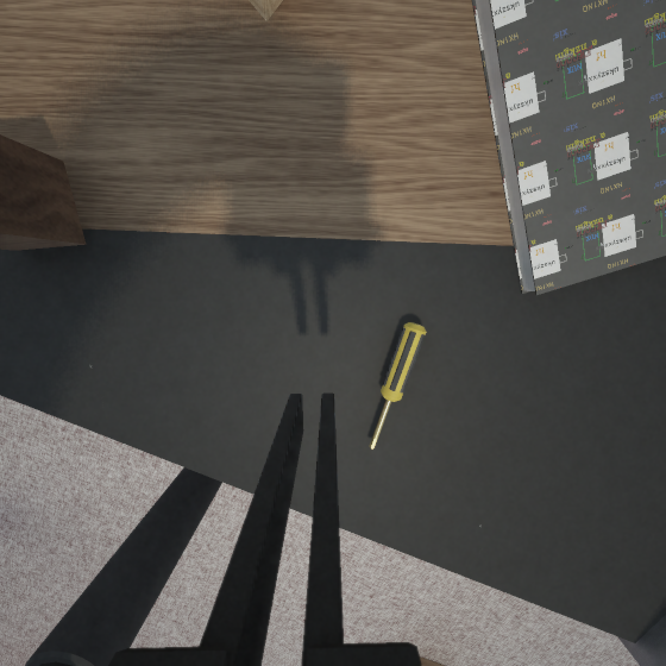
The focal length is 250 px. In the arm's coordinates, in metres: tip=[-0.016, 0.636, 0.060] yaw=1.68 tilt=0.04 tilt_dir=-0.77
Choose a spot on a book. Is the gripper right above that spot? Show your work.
Book: at (578, 132)
Spot straight below the gripper: (321, 363)
Offset right in the picture: about 0.164 m
Offset up in the picture: about 0.158 m
Picture right, in the arm's axes = (cos(yaw), sin(yaw)) = (cos(1.68), sin(1.68)) = (-0.109, 0.994)
Picture up, in the arm's axes = (-sin(yaw), cos(yaw)) = (-0.994, -0.109)
Move = offset right * picture right + offset up * picture up = 0.164 * (-0.109, 0.994) + 0.158 * (-0.994, -0.109) = (-0.175, 0.146) m
New position = tip + move = (-0.016, 0.636) + (-0.175, 0.146) = (-0.191, 0.782) m
Length of the move = sqrt((-0.175)^2 + 0.146^2) = 0.228 m
Lined up (within 0.02 m)? 0.228 >= 0.02, so no
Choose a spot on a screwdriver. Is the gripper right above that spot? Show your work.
Screwdriver: at (400, 370)
Spot straight below the gripper: (321, 363)
Offset right in the picture: about 0.062 m
Offset up in the picture: about 0.001 m
Picture right, in the arm's axes = (cos(yaw), sin(yaw)) = (cos(1.68), sin(1.68)) = (-0.109, 0.994)
Picture up, in the arm's axes = (-sin(yaw), cos(yaw)) = (-0.994, -0.109)
Move = offset right * picture right + offset up * picture up = 0.062 * (-0.109, 0.994) + 0.001 * (-0.994, -0.109) = (-0.008, 0.062) m
New position = tip + move = (-0.016, 0.636) + (-0.008, 0.062) = (-0.024, 0.698) m
Length of the move = sqrt((-0.008)^2 + 0.062^2) = 0.063 m
Lined up (within 0.02 m)? 0.063 >= 0.02, so no
